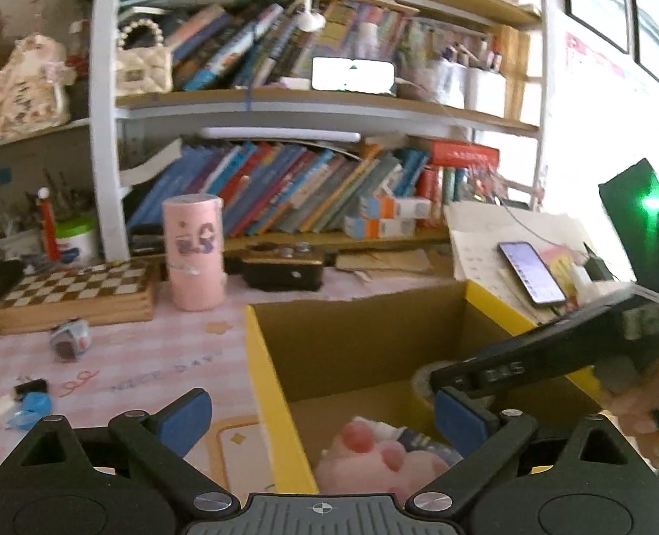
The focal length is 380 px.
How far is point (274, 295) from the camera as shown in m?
0.591

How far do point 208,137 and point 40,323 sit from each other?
0.419m

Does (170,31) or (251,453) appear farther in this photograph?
(170,31)

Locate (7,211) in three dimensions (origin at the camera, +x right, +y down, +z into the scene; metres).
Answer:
(-0.751, -0.153, 0.633)

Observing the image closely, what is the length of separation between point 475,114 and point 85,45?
791 millimetres

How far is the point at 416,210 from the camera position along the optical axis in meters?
0.785

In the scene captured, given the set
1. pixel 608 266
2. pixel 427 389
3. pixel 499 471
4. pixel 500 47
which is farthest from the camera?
pixel 500 47

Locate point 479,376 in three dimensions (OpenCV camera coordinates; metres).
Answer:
(0.078, 0.055, 0.178)

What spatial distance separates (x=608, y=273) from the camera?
1.864 feet

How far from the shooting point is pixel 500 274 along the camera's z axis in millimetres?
600

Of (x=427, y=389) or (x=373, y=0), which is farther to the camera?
(x=373, y=0)

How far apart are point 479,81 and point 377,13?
252 mm

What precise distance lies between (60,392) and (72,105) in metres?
0.500

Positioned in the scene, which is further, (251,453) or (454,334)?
(454,334)

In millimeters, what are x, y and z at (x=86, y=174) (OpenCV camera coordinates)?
(-575, -235, 744)

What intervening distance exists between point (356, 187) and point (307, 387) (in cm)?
50.9

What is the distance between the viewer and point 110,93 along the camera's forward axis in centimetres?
48.5

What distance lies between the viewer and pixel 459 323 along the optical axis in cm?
39.2

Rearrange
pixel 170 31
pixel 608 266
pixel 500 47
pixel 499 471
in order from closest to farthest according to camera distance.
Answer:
pixel 499 471, pixel 170 31, pixel 608 266, pixel 500 47

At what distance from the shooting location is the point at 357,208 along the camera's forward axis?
0.785m

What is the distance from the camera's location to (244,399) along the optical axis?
0.362 m

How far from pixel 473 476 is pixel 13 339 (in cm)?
62.0

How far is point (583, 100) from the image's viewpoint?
113.0 cm
